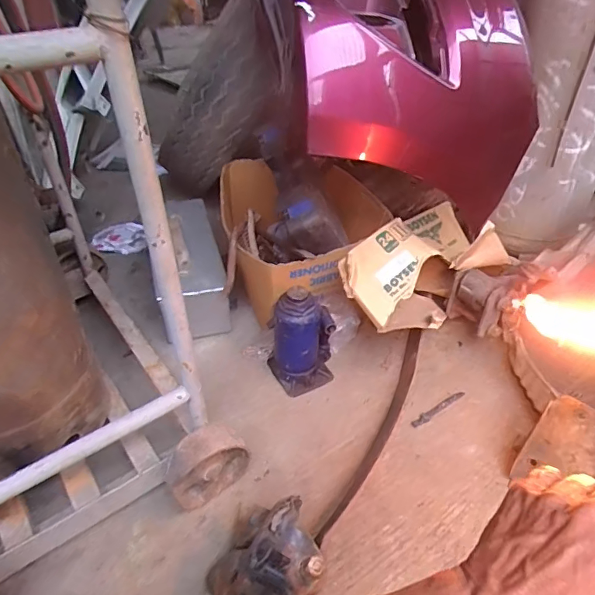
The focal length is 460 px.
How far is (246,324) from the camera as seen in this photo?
1.170 m

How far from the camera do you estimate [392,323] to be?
0.902 meters

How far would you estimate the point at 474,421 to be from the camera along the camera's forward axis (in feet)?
3.116

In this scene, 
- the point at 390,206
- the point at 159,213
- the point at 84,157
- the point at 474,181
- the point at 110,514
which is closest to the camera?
the point at 159,213

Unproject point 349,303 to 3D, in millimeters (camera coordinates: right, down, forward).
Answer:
(119, 14, 1057)

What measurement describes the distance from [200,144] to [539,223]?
0.965 m

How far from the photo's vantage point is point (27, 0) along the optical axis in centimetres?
158.6

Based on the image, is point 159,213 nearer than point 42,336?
Yes

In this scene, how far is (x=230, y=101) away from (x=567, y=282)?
0.912 meters

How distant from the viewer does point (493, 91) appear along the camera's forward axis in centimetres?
89.7

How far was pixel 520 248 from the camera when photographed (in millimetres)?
1274

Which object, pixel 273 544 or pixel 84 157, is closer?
pixel 273 544

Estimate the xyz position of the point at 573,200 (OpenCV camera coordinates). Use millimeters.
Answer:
(704, -248, 1173)

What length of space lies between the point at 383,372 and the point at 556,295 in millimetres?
384

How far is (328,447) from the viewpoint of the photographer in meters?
0.895

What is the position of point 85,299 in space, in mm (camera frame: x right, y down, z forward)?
(-538, 6, 1175)

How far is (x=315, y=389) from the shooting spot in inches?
39.36

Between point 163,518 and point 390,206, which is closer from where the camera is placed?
point 163,518

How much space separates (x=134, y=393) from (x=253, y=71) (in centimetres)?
83.6

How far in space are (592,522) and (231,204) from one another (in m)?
1.296

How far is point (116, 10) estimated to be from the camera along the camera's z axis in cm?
40.8

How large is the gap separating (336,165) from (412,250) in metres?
0.468

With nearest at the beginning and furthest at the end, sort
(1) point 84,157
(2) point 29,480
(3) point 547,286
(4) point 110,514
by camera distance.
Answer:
(2) point 29,480 < (4) point 110,514 < (3) point 547,286 < (1) point 84,157
